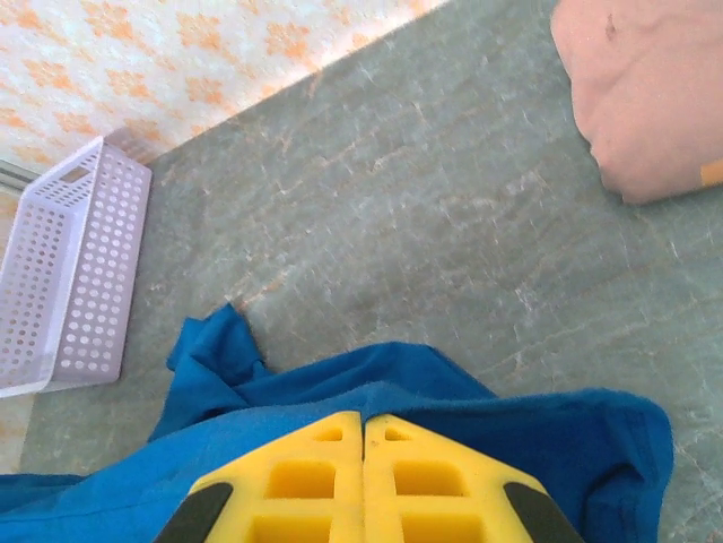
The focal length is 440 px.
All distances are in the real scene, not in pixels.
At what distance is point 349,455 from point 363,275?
0.315 metres

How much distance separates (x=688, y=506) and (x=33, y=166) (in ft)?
3.066

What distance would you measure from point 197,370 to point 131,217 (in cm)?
32.6

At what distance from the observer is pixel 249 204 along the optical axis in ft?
1.659

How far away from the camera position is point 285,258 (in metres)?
0.447

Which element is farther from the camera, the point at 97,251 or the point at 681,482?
the point at 97,251

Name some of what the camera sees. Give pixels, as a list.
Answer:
- cloth (452, 419)

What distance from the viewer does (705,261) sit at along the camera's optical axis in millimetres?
250

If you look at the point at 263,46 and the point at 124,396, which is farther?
the point at 124,396

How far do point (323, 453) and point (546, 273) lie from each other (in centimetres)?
26.2

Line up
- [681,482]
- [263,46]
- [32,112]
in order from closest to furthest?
[681,482], [263,46], [32,112]

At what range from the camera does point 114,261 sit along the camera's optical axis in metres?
0.576

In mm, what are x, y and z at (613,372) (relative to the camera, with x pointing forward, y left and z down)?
(260, -147, 62)

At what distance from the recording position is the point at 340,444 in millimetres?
76

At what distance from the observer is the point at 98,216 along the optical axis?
569 mm

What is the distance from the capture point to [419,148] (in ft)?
1.279

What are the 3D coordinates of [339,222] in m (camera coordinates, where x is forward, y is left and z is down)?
(0.419, 0.025, -0.043)

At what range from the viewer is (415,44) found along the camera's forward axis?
1.409ft
